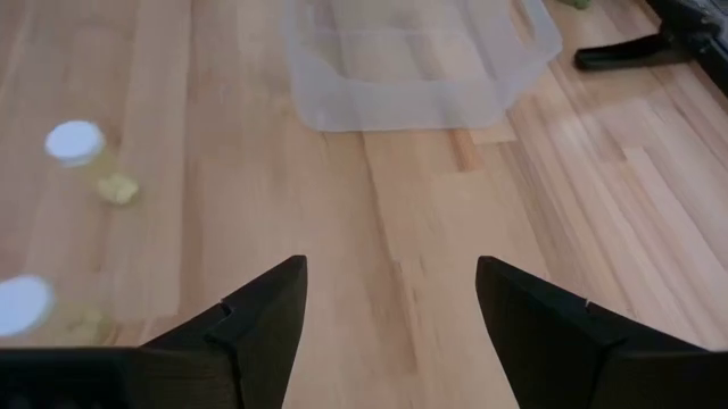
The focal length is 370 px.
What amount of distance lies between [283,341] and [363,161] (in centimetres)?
22.0

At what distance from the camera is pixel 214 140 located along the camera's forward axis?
28.6 cm

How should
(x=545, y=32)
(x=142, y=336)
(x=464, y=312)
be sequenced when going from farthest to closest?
1. (x=545, y=32)
2. (x=464, y=312)
3. (x=142, y=336)

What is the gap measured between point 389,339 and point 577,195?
0.195m

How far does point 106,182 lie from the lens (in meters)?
0.239

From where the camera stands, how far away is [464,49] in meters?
0.368

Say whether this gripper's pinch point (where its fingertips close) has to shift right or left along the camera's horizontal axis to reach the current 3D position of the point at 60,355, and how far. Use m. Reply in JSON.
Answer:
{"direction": "left", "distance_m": 0.039}

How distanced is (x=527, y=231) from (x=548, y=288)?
8.35 inches

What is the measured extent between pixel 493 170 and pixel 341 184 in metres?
0.125

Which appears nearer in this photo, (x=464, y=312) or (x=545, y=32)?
(x=464, y=312)

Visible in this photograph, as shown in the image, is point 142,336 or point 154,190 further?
point 154,190

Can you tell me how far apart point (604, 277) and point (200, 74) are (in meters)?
0.360

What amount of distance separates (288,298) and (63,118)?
302mm

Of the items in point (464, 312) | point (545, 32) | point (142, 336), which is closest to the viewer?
point (142, 336)

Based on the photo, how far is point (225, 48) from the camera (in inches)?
13.15

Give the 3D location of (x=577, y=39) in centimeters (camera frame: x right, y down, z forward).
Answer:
(23.5, -18.4, 40.0)

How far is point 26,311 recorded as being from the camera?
0.532 feet

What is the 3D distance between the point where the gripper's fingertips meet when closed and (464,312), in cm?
15.5

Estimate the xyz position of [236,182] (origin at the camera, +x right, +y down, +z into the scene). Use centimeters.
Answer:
(-9.2, -1.8, 27.1)

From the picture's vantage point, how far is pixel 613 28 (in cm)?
41.7

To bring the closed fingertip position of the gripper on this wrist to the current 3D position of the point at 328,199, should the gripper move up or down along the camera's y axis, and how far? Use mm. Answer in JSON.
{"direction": "up", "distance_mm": 24}

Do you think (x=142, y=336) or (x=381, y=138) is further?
(x=381, y=138)

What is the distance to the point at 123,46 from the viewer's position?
0.322 m

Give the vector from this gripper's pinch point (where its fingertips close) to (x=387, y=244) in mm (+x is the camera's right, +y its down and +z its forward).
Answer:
(7, 8, 152)

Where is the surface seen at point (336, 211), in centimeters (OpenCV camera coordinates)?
(-1.9, 0.3, 26.8)

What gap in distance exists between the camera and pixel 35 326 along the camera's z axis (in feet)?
0.538

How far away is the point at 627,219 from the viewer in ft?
0.963
